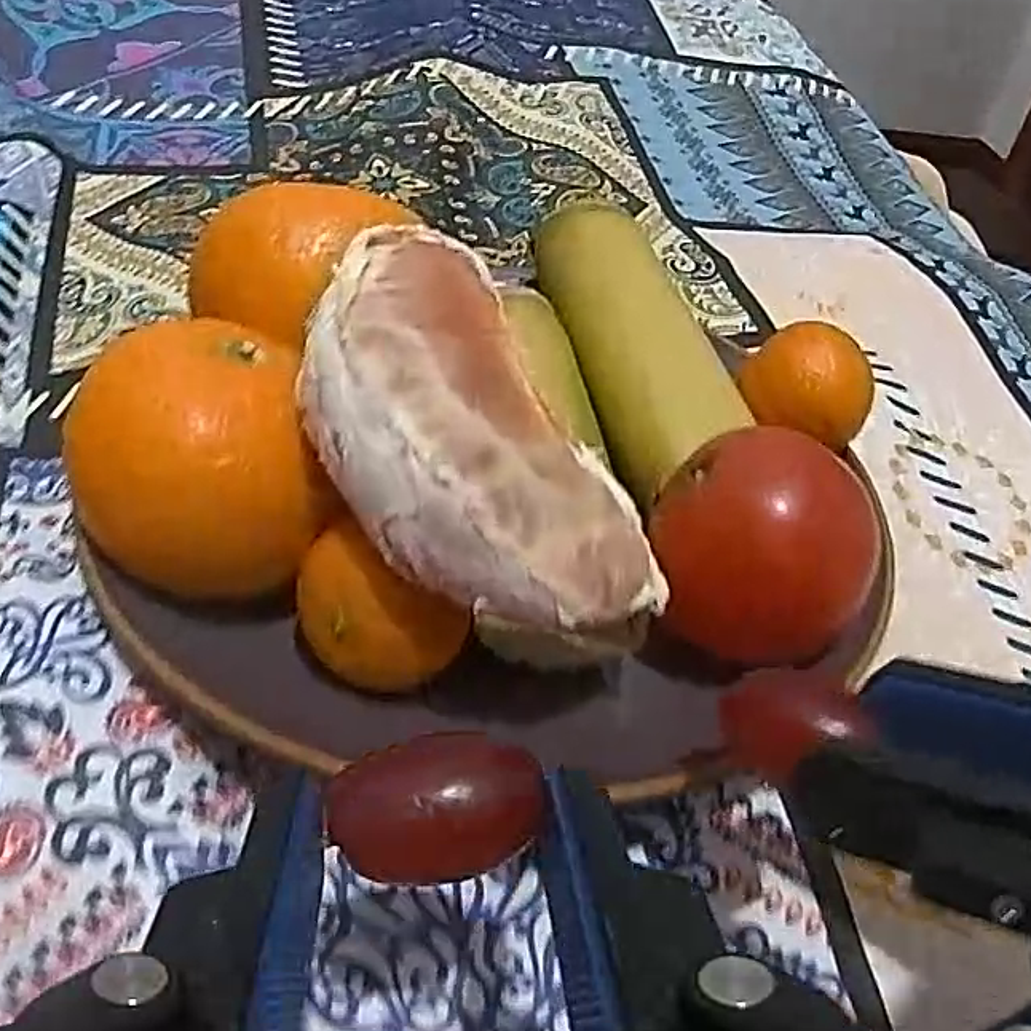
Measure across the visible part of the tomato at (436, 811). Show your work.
True size ≈ 1.8 cm
Opposite edges: (418, 738), (453, 879)
Size in the image = √((453 − 418)² + (879 − 738)²) = 145 px
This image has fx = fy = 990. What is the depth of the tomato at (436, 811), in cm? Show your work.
Distance = focal length × true size / size in the image = 990 × 1.8 / 145 = 12.3 cm
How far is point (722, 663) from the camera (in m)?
0.202
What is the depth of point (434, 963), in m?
0.169
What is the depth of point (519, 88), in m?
0.401
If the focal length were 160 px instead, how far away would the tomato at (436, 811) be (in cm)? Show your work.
Distance = focal length × true size / size in the image = 160 × 1.8 / 145 = 2.0 cm
